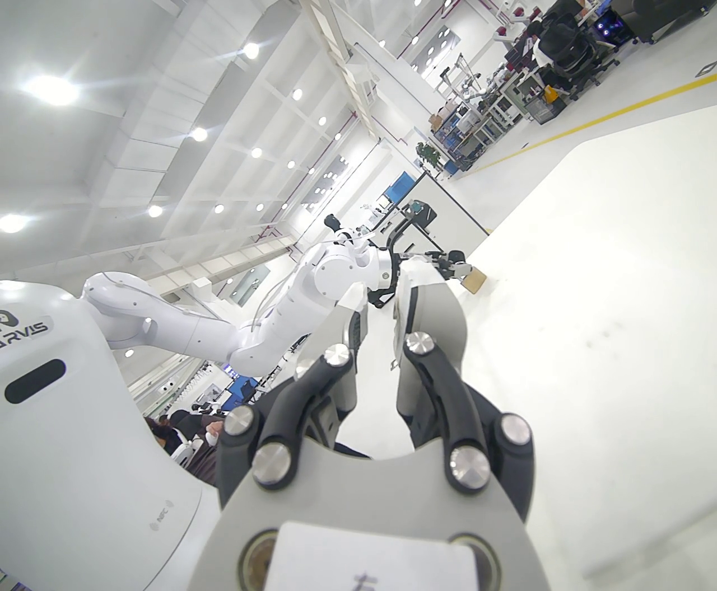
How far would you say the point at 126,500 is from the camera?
0.962ft

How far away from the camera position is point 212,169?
425.9cm

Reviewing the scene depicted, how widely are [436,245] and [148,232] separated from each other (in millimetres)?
4423

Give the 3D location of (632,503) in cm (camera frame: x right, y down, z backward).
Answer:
(16.7, 13.6, -14.2)

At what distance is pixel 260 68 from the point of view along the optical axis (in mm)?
3656

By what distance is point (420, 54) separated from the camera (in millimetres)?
5995

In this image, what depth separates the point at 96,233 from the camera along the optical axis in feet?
10.766

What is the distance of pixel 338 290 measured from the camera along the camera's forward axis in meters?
0.432

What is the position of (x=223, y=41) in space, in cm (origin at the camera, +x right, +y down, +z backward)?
(-164.7, -287.5, -290.9)

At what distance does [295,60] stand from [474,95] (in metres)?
3.712

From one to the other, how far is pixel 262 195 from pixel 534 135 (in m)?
5.295

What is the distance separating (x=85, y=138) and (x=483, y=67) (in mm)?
7332

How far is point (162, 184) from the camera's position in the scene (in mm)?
3674

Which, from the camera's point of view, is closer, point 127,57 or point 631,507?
point 631,507

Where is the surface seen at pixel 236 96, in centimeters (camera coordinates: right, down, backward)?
(-180.9, -270.4, -367.5)

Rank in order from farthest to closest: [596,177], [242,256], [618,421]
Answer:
[242,256], [596,177], [618,421]

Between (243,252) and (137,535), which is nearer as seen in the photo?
(137,535)

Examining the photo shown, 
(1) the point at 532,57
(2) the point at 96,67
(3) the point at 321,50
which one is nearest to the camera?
(2) the point at 96,67

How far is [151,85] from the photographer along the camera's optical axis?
8.672 ft

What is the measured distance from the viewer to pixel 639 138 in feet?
1.274

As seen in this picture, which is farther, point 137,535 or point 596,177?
point 596,177

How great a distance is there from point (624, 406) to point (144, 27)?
3963mm

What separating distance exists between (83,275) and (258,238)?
12.001ft
